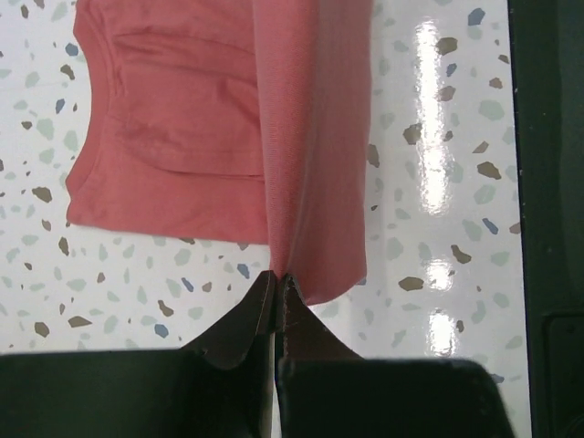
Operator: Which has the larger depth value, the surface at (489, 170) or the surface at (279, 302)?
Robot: surface at (489, 170)
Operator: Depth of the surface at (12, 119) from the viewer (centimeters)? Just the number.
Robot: 37
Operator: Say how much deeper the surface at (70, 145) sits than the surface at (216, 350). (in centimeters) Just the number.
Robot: 28
